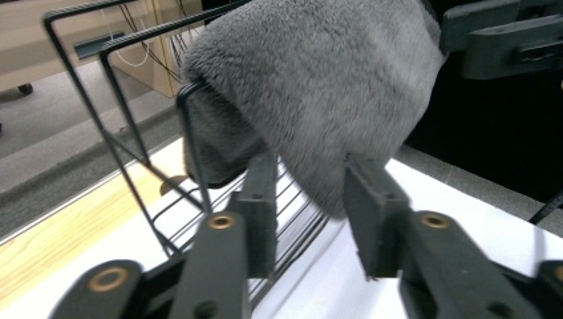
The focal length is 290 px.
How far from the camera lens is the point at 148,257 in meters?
0.33

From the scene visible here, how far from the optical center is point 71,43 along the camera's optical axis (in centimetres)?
112.6

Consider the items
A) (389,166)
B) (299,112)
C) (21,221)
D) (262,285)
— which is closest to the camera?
(299,112)

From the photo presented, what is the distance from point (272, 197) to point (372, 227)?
1.12 inches

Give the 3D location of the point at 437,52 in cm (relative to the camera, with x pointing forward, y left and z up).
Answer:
(17.2, -9.4, 6.5)

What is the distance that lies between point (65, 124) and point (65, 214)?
51.67 inches

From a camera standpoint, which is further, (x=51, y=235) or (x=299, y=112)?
(x=51, y=235)

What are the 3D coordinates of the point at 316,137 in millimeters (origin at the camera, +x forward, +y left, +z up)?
(131, -16, 10)

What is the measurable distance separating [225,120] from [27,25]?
131.0 centimetres

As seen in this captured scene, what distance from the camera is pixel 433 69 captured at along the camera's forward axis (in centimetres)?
16.8

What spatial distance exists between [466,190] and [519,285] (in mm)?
1349

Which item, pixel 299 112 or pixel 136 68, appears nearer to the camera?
pixel 299 112

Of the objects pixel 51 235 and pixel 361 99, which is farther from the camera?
pixel 51 235

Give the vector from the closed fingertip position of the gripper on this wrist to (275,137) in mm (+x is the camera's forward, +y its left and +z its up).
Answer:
(8, 12, 17)

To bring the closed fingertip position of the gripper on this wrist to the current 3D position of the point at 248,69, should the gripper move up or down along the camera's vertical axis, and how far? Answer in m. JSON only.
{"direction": "up", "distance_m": 0.043}

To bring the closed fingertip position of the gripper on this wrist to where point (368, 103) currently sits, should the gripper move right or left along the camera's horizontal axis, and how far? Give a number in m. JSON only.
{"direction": "right", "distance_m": 0.032}

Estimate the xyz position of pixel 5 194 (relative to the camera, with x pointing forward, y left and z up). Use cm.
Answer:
(110.6, 106.6, -13.5)

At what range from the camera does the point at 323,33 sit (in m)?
0.13

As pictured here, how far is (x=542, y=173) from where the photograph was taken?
1071mm

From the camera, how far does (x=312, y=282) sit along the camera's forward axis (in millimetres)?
321

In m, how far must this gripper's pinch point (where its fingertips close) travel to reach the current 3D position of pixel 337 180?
0.03

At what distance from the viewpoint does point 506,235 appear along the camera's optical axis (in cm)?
37.7

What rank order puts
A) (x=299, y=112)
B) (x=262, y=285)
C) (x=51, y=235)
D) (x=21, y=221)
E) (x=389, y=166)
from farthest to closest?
1. (x=21, y=221)
2. (x=389, y=166)
3. (x=51, y=235)
4. (x=262, y=285)
5. (x=299, y=112)

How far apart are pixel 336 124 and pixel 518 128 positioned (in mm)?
1208

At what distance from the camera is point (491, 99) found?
1005 mm

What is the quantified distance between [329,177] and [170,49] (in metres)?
1.57

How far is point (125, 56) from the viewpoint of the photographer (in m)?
1.35
